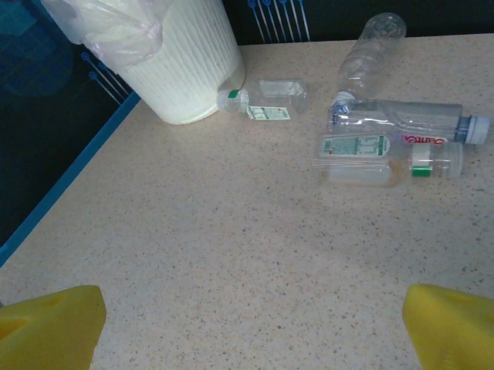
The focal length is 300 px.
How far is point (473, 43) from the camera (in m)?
0.453
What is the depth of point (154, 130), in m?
0.648
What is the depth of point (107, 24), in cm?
43.1
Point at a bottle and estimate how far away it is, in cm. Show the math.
Location: (265, 99)
Edges: (262, 80), (262, 119)
Apparent size = 119 - 80 = 39 px
Real size ≈ 6.5 cm
Distance from the camera = focal length · real size / apparent size = 300 · 6.5 / 39 = 50.0 cm
